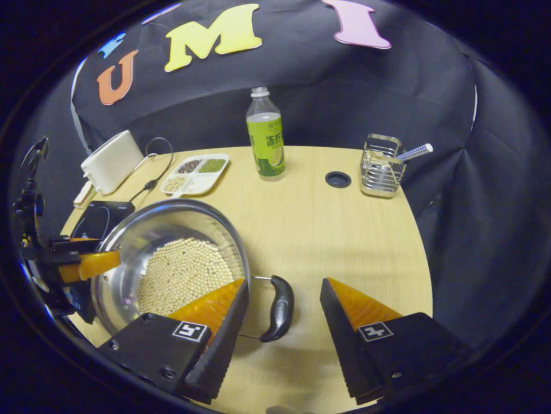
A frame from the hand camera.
> Is the spot at x=256, y=232 more in the foreground than the spot at x=358, y=103? Return a boolean.
true
> How far is the spot at x=296, y=193 from me, looking through this camera? (in cm) Digits only.
35.2
> camera to the spot at x=206, y=306 distance pls
(in cm) Digits only.
9.7
> What's the z-distance of the spot at x=147, y=291 from the camera? (in cm) Digits only.
21.2
> Please determine how far apart the spot at x=296, y=193 and the spot at x=284, y=345 are. (in cm) Digits only.
29.2
